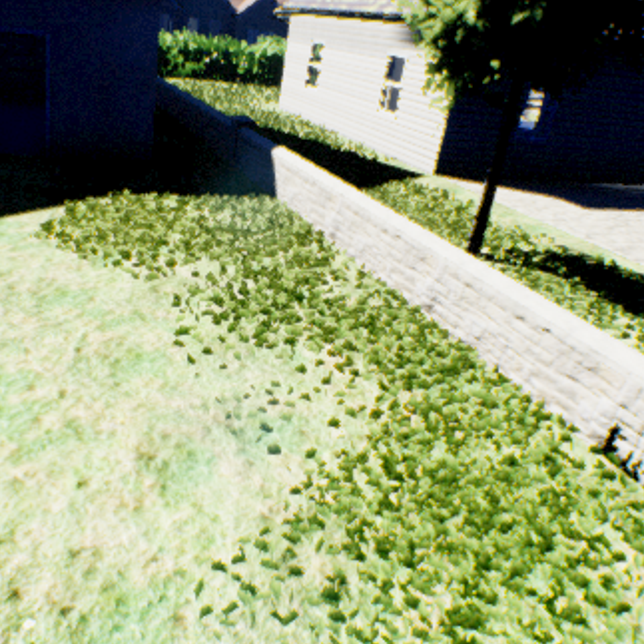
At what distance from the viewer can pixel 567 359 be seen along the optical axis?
578cm

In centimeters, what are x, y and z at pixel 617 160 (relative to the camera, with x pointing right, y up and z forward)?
(771, 434, 1794)

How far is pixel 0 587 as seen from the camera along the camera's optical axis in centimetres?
322

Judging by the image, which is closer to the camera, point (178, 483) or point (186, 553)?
point (186, 553)

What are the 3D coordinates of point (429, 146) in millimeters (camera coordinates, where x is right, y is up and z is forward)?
(2511, 4259, 15688)

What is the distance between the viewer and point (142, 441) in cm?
453

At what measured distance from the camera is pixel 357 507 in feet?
14.2

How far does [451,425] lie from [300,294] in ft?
8.59

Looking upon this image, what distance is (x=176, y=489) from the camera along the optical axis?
13.6 ft

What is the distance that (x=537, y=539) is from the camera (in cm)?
432

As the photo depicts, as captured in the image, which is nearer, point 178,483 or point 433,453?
point 178,483

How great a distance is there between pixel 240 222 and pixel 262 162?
8.37 ft

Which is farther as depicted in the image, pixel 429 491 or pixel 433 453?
pixel 433 453

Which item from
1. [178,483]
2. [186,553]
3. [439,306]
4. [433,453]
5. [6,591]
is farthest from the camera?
[439,306]

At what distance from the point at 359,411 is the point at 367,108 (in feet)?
47.2

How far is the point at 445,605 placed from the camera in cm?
377

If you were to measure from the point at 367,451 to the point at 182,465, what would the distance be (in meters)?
1.41

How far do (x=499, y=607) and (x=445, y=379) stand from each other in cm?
256

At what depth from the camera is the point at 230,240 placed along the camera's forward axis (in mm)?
8756

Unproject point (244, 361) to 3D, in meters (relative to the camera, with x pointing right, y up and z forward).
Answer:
(-0.74, -0.36, 5.85)

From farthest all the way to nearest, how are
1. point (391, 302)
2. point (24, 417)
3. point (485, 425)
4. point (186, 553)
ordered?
point (391, 302) > point (485, 425) > point (24, 417) > point (186, 553)

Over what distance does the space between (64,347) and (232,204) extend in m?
5.42

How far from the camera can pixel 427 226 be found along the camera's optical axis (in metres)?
11.0
